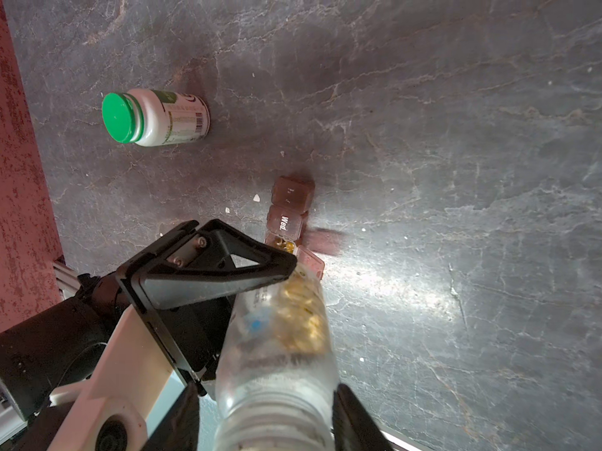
**Question:** From the wrist camera, does the green cap show up left or right of the gripper?
**Answer:** left

**Question:** How far the fingers are from the containers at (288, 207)? (Unit: cm) A rough figure will do.
**Answer:** 22

**Question:** How far away along the pointing direction is the green cap from the gripper fingertips? (Unit: cm) A rough figure will do.
**Answer:** 22

**Question:** you need to point at the green cap - up or down in your camera picture?
**Answer:** up

